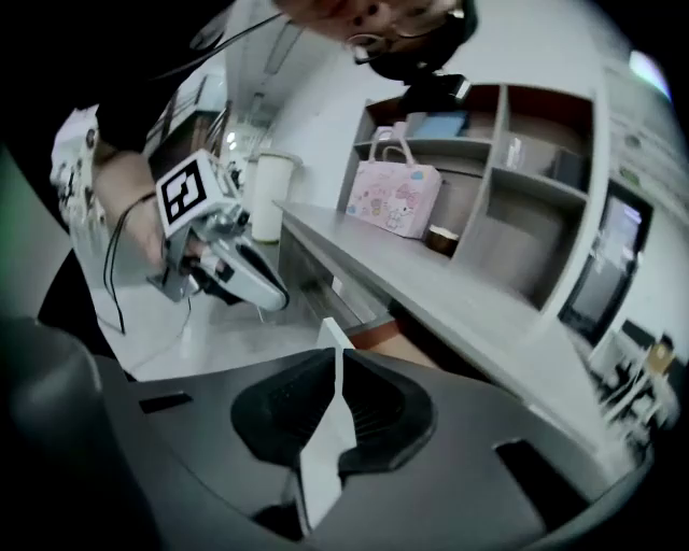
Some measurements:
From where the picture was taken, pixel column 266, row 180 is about 114.3 centimetres away.
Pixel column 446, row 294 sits 19.0 centimetres from the camera.
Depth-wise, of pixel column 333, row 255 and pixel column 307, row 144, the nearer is pixel column 333, row 255.
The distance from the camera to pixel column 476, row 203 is 31.7 centimetres.
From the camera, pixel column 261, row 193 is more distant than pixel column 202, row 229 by 106.1 centimetres.
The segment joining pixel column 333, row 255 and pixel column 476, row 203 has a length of 37.7 centimetres.
